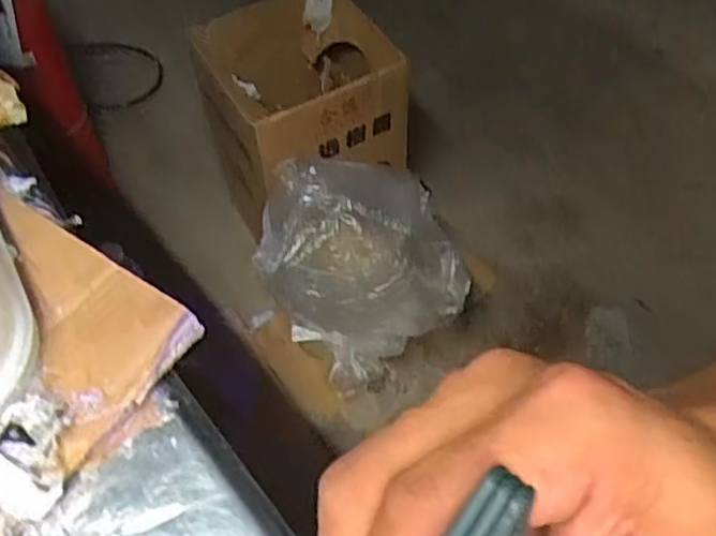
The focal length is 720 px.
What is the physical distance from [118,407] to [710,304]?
1.167 metres

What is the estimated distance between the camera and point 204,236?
1345mm

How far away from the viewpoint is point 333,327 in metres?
0.979

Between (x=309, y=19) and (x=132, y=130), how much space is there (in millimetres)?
457

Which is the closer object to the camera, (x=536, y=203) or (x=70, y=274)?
(x=70, y=274)

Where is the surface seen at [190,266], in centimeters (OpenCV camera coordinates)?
(-32.0, -0.3, 138.0)

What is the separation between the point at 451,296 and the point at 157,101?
0.991 m

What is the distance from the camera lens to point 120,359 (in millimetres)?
330

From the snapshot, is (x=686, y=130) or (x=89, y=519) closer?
(x=89, y=519)

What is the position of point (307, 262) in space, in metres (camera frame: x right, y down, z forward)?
(-0.063, -0.007, 0.891)

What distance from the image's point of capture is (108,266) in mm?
365

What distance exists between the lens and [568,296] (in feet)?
3.964

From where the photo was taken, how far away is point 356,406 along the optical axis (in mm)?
1113

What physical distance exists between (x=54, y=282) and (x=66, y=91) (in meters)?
0.995

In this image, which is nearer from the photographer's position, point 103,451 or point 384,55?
point 103,451

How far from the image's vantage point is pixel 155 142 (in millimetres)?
1494

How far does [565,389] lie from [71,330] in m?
0.260

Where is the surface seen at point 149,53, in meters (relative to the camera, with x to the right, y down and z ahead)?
(-0.452, -0.466, 1.569)

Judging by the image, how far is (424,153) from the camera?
1.493 meters

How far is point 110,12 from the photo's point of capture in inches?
60.28

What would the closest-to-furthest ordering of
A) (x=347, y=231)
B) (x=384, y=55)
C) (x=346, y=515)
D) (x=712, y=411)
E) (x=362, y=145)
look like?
(x=346, y=515) → (x=712, y=411) → (x=347, y=231) → (x=362, y=145) → (x=384, y=55)

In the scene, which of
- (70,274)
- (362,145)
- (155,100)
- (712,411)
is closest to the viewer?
(712,411)

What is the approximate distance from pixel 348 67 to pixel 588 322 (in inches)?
23.22
